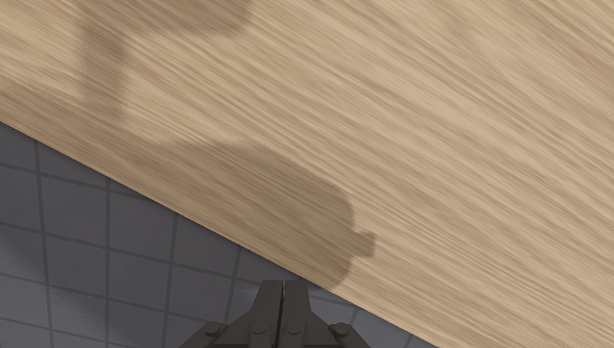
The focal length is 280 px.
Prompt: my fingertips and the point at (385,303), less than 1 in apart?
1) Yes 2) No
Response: 2)

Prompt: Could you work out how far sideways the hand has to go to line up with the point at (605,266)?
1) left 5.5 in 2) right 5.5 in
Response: 2)

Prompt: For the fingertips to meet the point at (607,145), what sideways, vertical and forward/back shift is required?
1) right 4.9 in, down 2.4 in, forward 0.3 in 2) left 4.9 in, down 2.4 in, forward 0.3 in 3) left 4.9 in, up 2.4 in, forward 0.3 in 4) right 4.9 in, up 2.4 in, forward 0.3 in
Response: 4)

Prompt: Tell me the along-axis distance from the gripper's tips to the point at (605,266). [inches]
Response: 0.3 in

